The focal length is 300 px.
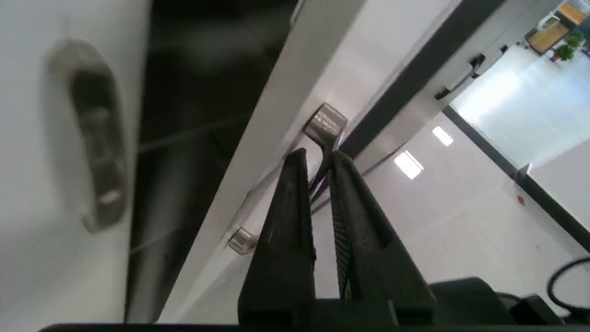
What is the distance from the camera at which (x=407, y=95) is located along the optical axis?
46.4 centimetres

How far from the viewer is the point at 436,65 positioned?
41.8 centimetres

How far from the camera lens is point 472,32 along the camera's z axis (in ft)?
1.269

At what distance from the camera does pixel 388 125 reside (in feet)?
1.736

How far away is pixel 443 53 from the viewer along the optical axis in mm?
400
